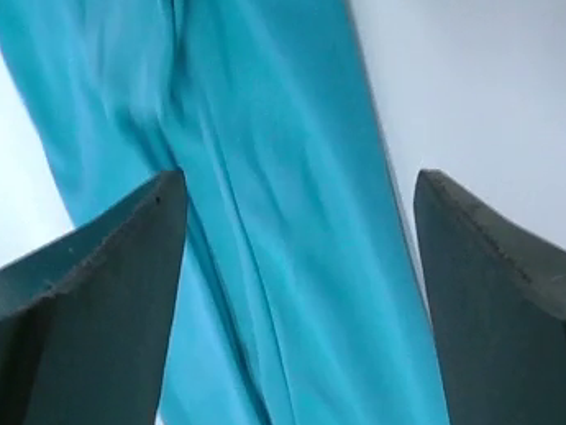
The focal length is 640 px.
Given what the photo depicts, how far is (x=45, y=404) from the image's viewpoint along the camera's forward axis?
0.240 feet

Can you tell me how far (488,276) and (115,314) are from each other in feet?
0.180

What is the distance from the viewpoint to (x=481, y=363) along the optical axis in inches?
4.02

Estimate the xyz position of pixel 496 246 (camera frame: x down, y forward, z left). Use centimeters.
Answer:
(0.5, 9.7, -3.2)

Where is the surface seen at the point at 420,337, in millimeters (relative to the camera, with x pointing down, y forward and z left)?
(53, 282, -60)

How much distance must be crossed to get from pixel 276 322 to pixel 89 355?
0.245 metres

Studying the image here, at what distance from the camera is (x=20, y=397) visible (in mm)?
68

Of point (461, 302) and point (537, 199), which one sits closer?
point (461, 302)

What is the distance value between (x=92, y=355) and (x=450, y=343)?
0.222ft

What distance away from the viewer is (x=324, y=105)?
25.9cm

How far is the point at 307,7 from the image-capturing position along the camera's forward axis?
0.806 ft

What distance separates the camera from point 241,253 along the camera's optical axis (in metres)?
0.311

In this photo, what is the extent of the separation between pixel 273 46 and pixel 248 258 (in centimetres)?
10.4

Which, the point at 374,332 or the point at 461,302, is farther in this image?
the point at 374,332

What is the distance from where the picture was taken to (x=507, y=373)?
0.090 m

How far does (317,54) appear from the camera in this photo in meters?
0.252

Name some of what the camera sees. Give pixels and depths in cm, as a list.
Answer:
- teal strip [243, 161]: 28.8 cm
